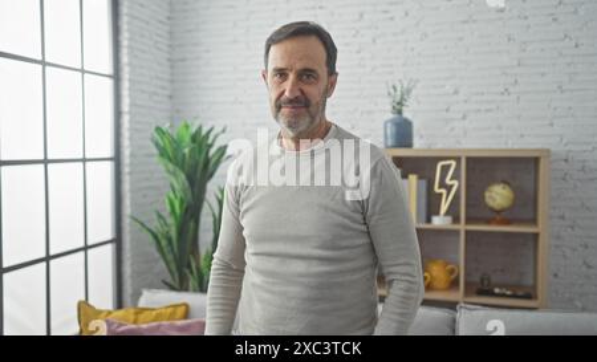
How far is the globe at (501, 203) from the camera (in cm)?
297.1
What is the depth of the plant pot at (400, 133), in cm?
305.1
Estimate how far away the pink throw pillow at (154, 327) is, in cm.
198.3
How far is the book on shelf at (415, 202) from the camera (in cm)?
302.0
